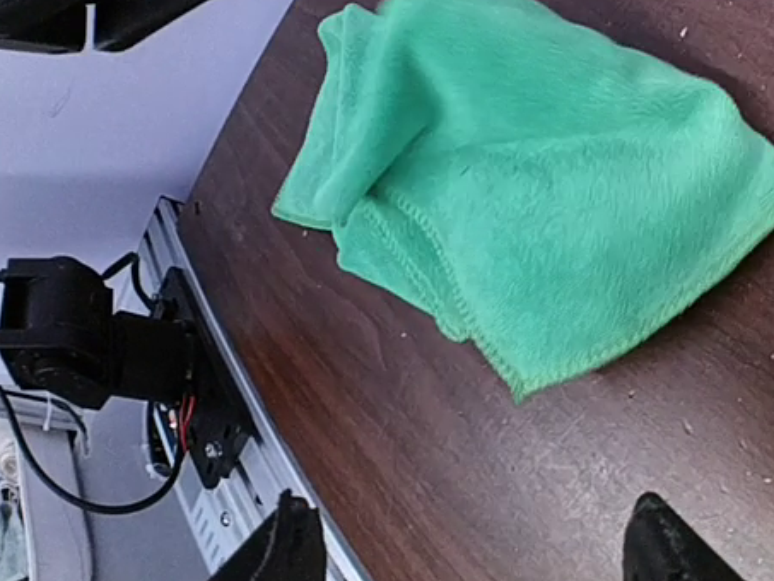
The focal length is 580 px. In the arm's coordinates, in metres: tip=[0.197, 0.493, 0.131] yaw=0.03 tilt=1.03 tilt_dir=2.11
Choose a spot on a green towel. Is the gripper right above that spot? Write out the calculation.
Green towel: pixel (549, 187)
Spot straight below the gripper: (686, 485)
Error right in the image ≈ -0.020 m
Error up in the image ≈ 0.102 m
Image right, in the arm's axes = (cos(yaw), sin(yaw)) = (cos(0.03), sin(0.03)) = (1.000, 0.030)
Image up, in the arm's axes = (-sin(yaw), cos(yaw)) = (-0.030, 1.000)
Move = error right × image right + error up × image up = -0.020 × (1.000, 0.030) + 0.102 × (-0.030, 1.000) = (-0.023, 0.101) m
Target = tip + move = (0.197, 0.493) + (-0.023, 0.101) = (0.174, 0.594) m
Distance to move = √((-0.023)² + 0.101²) = 0.104 m
Lined up (within 0.02 m)? 0.104 ≥ 0.02, so no
